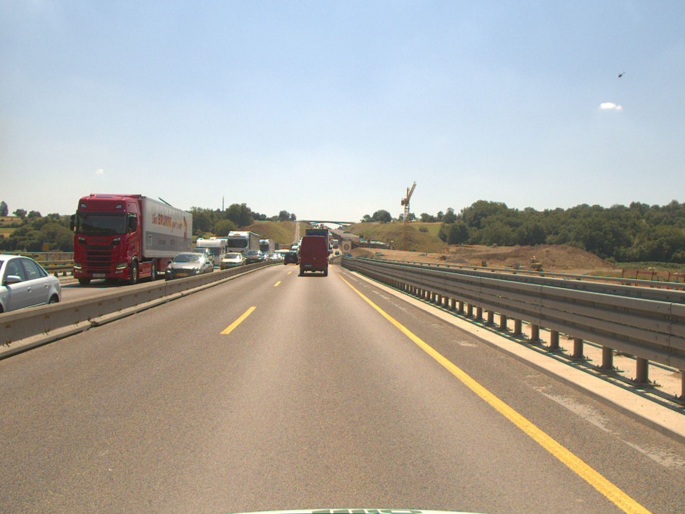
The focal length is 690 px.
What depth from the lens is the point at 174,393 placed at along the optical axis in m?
7.63

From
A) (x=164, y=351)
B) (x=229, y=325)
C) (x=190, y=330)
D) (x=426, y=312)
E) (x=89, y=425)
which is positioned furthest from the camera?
(x=426, y=312)

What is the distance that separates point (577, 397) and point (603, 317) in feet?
4.91

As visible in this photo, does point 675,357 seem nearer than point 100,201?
Yes

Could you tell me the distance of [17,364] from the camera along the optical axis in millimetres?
9413

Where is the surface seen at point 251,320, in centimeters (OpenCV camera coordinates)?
(-214, 141, 1616)

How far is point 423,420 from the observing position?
259 inches

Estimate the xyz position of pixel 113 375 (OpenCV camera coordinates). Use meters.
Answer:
(-2.89, 1.42, 8.69)

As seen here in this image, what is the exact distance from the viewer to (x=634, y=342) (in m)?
8.09

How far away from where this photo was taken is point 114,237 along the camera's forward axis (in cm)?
3063

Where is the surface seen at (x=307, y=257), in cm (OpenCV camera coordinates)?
(-235, 4, 4638)

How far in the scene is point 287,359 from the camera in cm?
1028

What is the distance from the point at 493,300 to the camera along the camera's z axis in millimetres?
14417

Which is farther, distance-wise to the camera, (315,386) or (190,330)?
(190,330)

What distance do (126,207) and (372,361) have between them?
921 inches

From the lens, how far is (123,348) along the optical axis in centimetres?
1119

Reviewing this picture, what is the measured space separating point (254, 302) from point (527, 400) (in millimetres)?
15293

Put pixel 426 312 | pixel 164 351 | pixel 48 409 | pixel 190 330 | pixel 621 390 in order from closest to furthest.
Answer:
pixel 48 409 → pixel 621 390 → pixel 164 351 → pixel 190 330 → pixel 426 312

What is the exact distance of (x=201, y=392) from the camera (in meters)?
7.77

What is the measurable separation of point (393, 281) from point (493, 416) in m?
26.7

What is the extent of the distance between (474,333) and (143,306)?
9.00m

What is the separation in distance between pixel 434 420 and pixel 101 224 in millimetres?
29097
